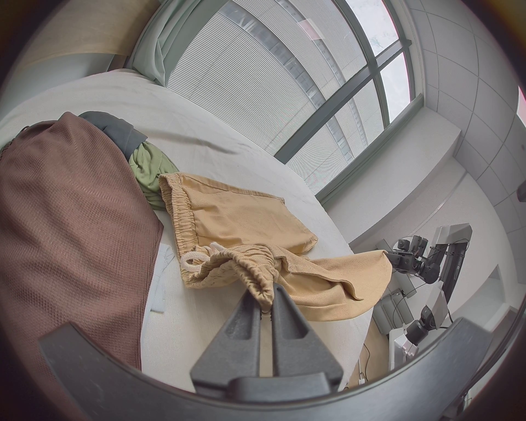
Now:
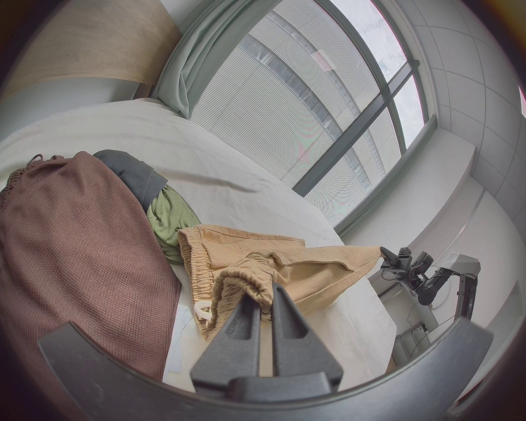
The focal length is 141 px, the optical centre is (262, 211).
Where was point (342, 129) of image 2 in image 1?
[326, 98]
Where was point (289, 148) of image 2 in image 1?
[270, 114]
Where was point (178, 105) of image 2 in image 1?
[154, 73]
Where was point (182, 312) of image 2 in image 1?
[164, 249]
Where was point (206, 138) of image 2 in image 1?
[183, 104]
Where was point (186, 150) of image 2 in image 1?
[164, 113]
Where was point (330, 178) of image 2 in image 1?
[311, 146]
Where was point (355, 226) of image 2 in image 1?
[336, 194]
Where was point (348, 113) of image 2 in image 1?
[334, 84]
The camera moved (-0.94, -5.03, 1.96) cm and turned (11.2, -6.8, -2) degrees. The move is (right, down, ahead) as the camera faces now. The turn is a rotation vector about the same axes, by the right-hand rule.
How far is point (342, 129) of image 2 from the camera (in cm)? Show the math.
Same point in image 1: (326, 98)
Lens distortion: too large to triangulate
Depth by eye ≈ 120.5 cm
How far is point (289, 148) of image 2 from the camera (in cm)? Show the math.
Same point in image 1: (270, 114)
Lens distortion: too large to triangulate
Depth by eye ≈ 122.1 cm
